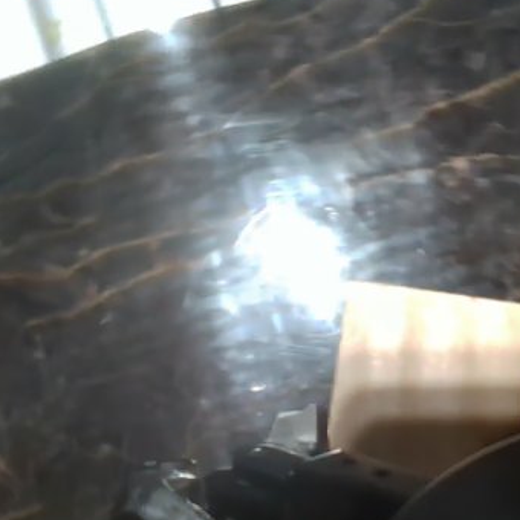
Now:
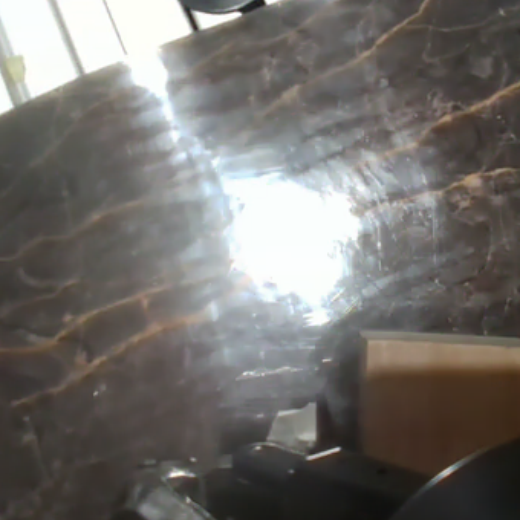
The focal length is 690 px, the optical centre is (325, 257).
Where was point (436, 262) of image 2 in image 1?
[422, 233]
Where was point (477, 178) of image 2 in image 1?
[465, 160]
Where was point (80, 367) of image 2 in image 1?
[91, 297]
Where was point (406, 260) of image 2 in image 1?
[394, 229]
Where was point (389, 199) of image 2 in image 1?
[382, 173]
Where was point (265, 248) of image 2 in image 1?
[266, 207]
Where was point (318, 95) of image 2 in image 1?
[325, 74]
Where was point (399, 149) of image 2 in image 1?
[395, 128]
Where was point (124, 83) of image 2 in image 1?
[150, 49]
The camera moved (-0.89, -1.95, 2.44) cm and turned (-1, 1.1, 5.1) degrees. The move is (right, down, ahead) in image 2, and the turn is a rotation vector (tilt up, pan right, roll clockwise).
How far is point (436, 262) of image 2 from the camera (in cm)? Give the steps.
In image 1: (422, 233)
Lens distortion: small
Without the rotation = (422, 233) rotated by (1, -1.1, -5.1) degrees = (406, 213)
Parallax in y = 213 − 262 = -49 px
Pixels from centre = 213 − 257 = -44 px
Depth = (focal length × move down − pixels from centre × move ahead) / parallax = (690 × (-1.95) − (-44) × 2.44) / (-49) = (-1345.5 − (-107.36)) / (-49) = -1238.14 / (-49) = 25.3 cm
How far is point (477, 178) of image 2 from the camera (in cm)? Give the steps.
In image 1: (465, 160)
Lens distortion: small
Without the rotation = (465, 160) rotated by (1, -1.1, -5.1) degrees = (442, 137)
Parallax in y = 137 − 178 = -41 px
Pixels from centre = 137 − 257 = -120 px
Depth = (focal length × move down − pixels from centre × move ahead) / parallax = (690 × (-1.95) − (-120) × 2.44) / (-41) = (-1345.5 − (-292.8)) / (-41) = -1052.7 / (-41) = 25.7 cm
